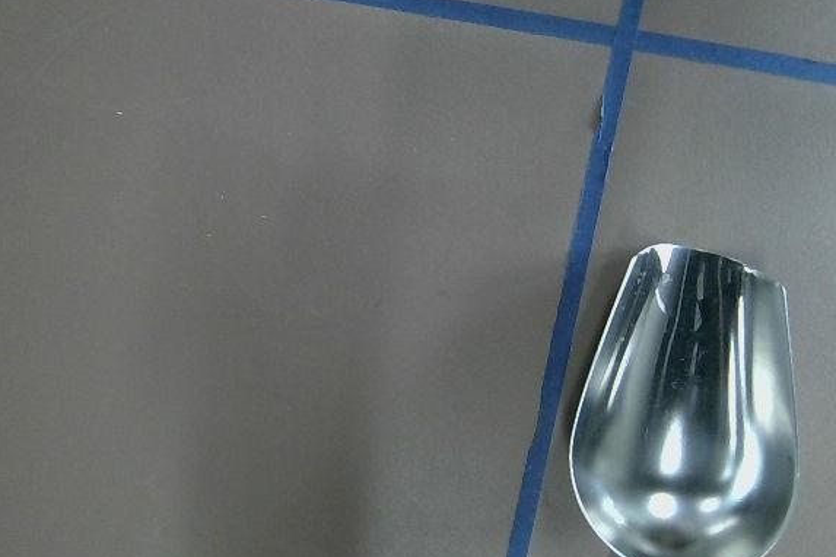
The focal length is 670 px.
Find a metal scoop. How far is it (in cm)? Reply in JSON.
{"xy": [684, 438], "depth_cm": 30.4}
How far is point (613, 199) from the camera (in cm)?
32.7
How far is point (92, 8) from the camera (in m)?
0.342
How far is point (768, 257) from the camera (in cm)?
32.4
